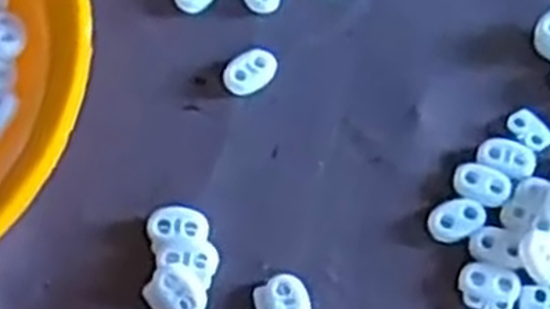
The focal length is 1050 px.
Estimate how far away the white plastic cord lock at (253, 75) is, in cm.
42.4
